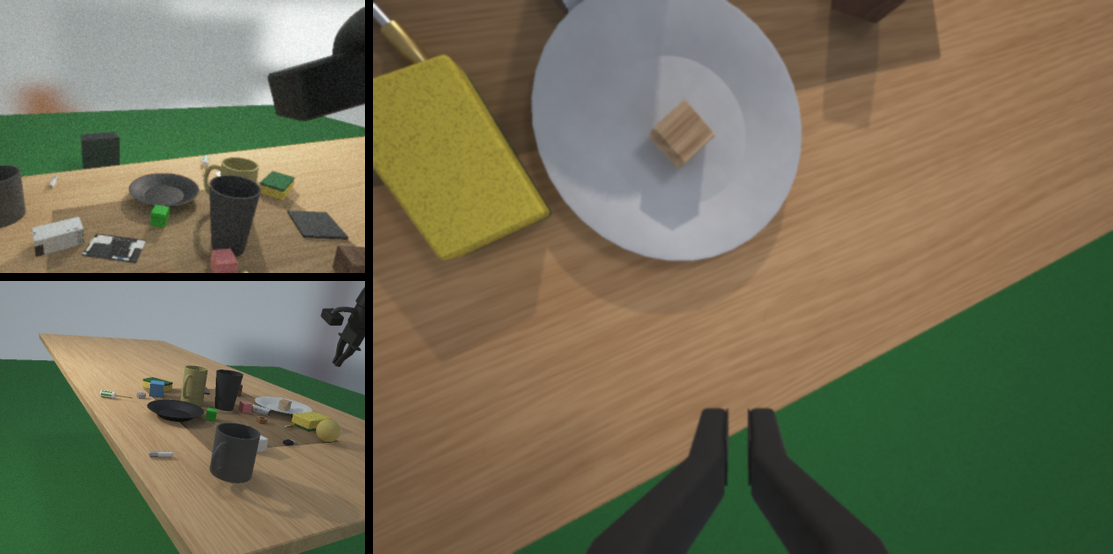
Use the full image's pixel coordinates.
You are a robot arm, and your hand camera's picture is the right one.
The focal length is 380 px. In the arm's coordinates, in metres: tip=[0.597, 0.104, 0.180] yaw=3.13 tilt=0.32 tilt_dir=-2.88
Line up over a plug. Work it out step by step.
Plug: pixel (399, 37)
Going straight down, the gripper lands at: (672, 319)
Gap right in the image ≈ -0.144 m
Gap up in the image ≈ 0.172 m
Image right, in the arm's axes = (cos(yaw), sin(yaw)) = (cos(3.13), sin(3.13)) = (-1.000, 0.012)
Image up, in the arm's axes = (-sin(yaw), cos(yaw)) = (-0.012, -1.000)
Move = gap right × image right + gap up × image up = -0.144 × (-1.000, 0.012) + 0.172 × (-0.012, -1.000) = (0.142, -0.174) m
New position = tip + move = (0.597, 0.104) + (0.142, -0.174) = (0.739, -0.070) m
Distance to move = √(0.142² + (-0.174)²) = 0.225 m
Lined up to begin with (within 0.02 m)? 0.225 ≥ 0.02, so no
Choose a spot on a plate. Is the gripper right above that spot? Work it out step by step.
Plate: pixel (638, 83)
Going straight down, the gripper lands at: (672, 319)
Gap right in the image ≈ -0.020 m
Gap up in the image ≈ 0.165 m
Image right, in the arm's axes = (cos(yaw), sin(yaw)) = (cos(3.13), sin(3.13)) = (-1.000, 0.012)
Image up, in the arm's axes = (-sin(yaw), cos(yaw)) = (-0.012, -1.000)
Move = gap right × image right + gap up × image up = -0.020 × (-1.000, 0.012) + 0.165 × (-0.012, -1.000) = (0.018, -0.165) m
New position = tip + move = (0.597, 0.104) + (0.018, -0.165) = (0.615, -0.061) m
Distance to move = √(0.018² + (-0.165)²) = 0.166 m
Lined up (within 0.02 m)? 0.166 ≥ 0.02, so no
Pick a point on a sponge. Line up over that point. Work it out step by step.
Sponge: pixel (449, 159)
Going straight down, the gripper lands at: (672, 319)
Gap right in the image ≈ -0.121 m
Gap up in the image ≈ 0.107 m
Image right, in the arm's axes = (cos(yaw), sin(yaw)) = (cos(3.13), sin(3.13)) = (-1.000, 0.012)
Image up, in the arm's axes = (-sin(yaw), cos(yaw)) = (-0.012, -1.000)
Move = gap right × image right + gap up × image up = -0.121 × (-1.000, 0.012) + 0.107 × (-0.012, -1.000) = (0.120, -0.108) m
New position = tip + move = (0.597, 0.104) + (0.120, -0.108) = (0.717, -0.004) m
Distance to move = √(0.120² + (-0.108)²) = 0.161 m
Lined up to begin with (within 0.02 m)? 0.161 ≥ 0.02, so no
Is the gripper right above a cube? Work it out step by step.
Cube: pixel (680, 134)
Going straight down, the gripper lands at: (672, 319)
Gap right in the image ≈ 0.004 m
Gap up in the image ≈ 0.128 m
Image right, in the arm's axes = (cos(yaw), sin(yaw)) = (cos(3.13), sin(3.13)) = (-1.000, 0.012)
Image up, in the arm's axes = (-sin(yaw), cos(yaw)) = (-0.012, -1.000)
Move = gap right × image right + gap up × image up = 0.004 × (-1.000, 0.012) + 0.128 × (-0.012, -1.000) = (-0.006, -0.128) m
New position = tip + move = (0.597, 0.104) + (-0.006, -0.128) = (0.591, -0.024) m
Distance to move = √((-0.006)² + (-0.128)²) = 0.128 m
Lined up (within 0.02 m)? 0.128 ≥ 0.02, so no
